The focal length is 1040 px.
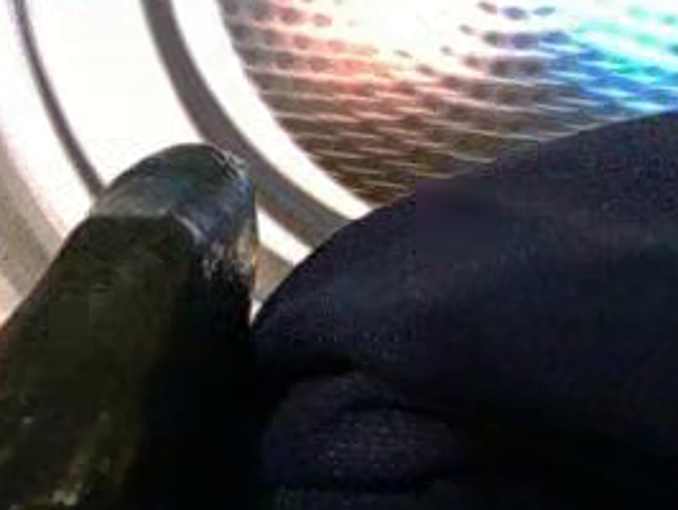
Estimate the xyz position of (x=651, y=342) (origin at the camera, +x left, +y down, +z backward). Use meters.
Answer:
(-0.019, 0.005, -0.064)

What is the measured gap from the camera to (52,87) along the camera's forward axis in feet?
1.533

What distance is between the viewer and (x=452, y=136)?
488 millimetres

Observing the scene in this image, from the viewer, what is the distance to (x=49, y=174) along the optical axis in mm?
467

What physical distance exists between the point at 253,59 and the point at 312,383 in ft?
1.387

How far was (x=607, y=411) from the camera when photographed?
6.5cm

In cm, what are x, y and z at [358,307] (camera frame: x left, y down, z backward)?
(-0.2, 0.4, -7.7)

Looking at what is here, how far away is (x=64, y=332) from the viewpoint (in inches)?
2.58

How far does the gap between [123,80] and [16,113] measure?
0.053 meters

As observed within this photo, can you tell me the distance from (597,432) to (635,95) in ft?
1.407

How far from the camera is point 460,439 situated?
0.237 ft

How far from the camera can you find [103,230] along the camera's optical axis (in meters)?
0.074

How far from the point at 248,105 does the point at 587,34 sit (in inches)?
6.47

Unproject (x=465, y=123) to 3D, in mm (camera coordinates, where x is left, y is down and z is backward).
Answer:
(-61, -63, -485)

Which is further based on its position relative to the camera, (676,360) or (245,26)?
(245,26)

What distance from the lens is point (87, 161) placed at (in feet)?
1.575

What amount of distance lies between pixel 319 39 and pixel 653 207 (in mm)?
422

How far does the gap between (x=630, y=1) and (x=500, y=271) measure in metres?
0.417

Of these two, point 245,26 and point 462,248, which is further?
point 245,26

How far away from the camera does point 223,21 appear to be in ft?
1.582

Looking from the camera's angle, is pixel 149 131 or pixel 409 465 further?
pixel 149 131
